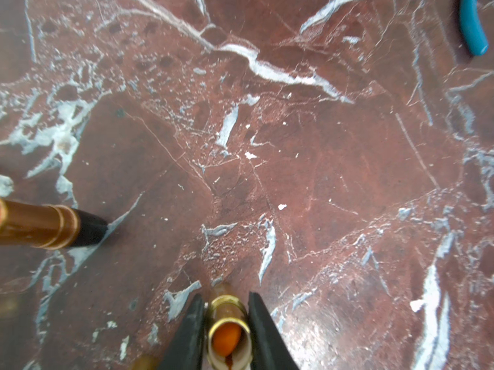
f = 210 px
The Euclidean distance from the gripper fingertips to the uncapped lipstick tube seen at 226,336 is 1.8 cm.
